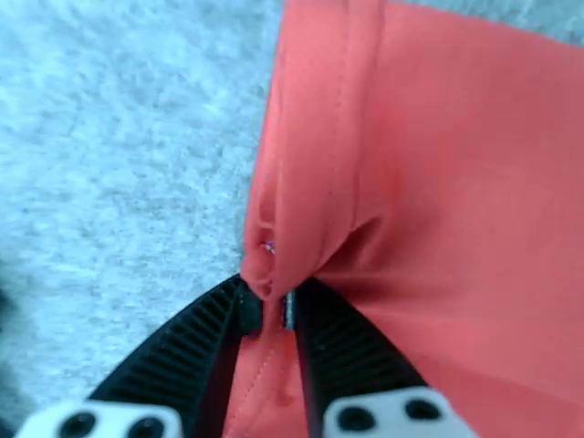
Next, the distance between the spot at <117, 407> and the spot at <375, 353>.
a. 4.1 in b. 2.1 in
b
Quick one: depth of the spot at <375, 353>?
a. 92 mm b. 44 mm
a
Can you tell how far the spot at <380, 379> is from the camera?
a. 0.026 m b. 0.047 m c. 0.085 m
c
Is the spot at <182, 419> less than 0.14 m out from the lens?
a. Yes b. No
a
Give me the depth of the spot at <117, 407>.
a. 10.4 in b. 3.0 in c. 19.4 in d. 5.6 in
b
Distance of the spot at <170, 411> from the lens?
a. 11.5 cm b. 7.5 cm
b
